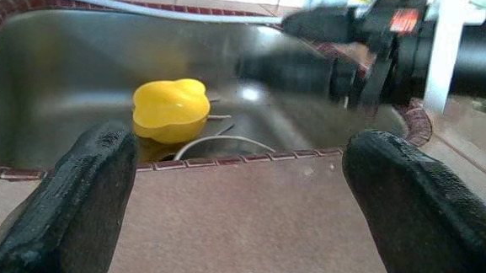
> Is the yellow bowl more than 6 centimetres wide, edge to edge?
yep
> what depth is the yellow bowl at
47.1 centimetres
